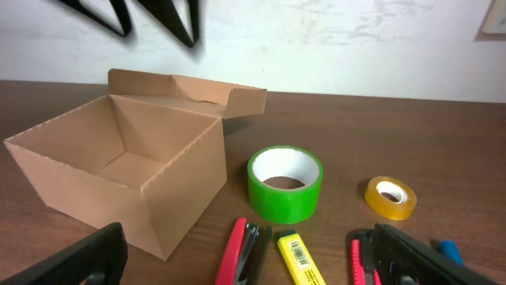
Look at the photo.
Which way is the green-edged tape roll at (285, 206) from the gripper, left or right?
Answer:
Should be right.
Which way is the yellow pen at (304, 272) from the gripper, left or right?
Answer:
Should be right.
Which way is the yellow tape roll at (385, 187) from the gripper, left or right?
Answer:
Should be right.
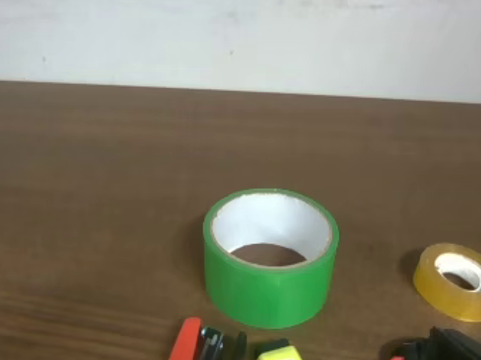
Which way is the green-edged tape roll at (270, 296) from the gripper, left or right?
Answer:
Should be right.
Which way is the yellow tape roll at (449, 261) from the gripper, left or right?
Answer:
Should be right.
